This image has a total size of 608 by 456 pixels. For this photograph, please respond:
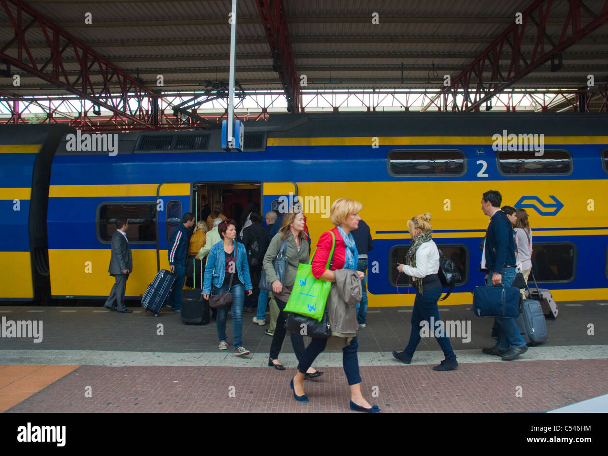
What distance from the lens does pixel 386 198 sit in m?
7.57

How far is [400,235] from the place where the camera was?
7534 millimetres

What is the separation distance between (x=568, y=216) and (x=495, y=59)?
689 centimetres

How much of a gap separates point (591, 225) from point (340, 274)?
242 inches

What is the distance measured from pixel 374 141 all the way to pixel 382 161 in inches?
15.7

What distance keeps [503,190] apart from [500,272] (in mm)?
2918

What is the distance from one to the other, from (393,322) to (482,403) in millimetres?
2925

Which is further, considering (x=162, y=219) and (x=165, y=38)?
(x=165, y=38)

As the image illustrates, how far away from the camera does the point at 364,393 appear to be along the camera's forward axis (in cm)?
446

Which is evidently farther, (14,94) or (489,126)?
(14,94)

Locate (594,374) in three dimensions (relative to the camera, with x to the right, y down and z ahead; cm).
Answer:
(324, 163, 482)

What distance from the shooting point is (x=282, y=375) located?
497cm

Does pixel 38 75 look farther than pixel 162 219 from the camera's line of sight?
Yes

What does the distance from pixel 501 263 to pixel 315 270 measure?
2.62 m

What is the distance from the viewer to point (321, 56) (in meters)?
13.4

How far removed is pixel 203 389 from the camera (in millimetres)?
4548

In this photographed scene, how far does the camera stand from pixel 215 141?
319 inches

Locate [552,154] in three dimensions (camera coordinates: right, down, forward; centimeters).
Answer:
(447, -131, 777)

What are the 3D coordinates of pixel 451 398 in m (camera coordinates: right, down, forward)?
(1.47, 1.69, 4.29)

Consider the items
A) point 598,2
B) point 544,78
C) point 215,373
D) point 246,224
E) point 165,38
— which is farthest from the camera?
point 544,78

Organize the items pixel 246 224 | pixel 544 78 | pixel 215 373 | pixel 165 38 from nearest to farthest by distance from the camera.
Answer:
pixel 215 373 → pixel 246 224 → pixel 165 38 → pixel 544 78

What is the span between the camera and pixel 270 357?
5211 mm

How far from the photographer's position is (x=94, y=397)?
438 centimetres
